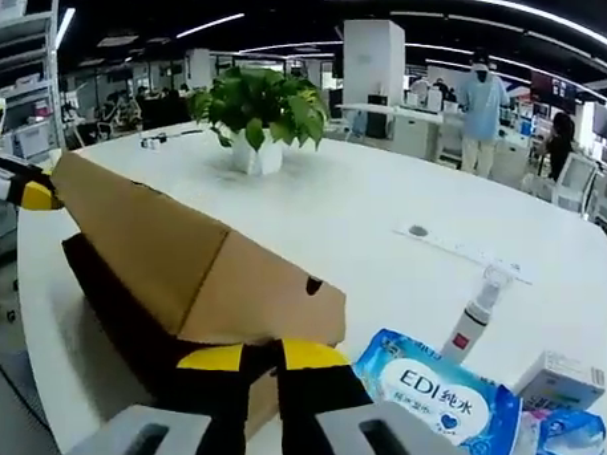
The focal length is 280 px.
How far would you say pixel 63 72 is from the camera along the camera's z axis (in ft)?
11.917

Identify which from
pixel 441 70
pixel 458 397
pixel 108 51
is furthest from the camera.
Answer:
pixel 441 70

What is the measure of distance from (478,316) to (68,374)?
0.397 meters

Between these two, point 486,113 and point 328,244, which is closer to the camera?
point 328,244

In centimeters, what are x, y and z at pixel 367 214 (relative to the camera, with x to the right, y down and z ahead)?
(12.9, -2.6, 55.3)

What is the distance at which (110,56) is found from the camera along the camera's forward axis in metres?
4.226

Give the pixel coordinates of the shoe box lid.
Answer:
(183,259)

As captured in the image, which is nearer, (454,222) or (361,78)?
(454,222)

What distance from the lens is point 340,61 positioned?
5.320 meters

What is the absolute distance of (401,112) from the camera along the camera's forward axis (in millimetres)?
2964

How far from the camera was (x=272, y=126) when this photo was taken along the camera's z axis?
61.2cm

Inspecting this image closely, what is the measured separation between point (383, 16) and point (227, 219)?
574.5cm

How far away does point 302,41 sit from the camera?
16.985 feet

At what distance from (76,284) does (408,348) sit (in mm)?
432

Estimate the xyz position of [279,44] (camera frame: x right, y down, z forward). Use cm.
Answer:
(-39.5, -405.8, 524.7)

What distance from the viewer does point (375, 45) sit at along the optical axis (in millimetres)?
4466

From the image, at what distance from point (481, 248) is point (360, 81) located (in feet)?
17.767

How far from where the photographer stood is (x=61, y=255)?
0.353 m

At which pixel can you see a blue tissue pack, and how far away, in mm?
(446, 411), 164 mm
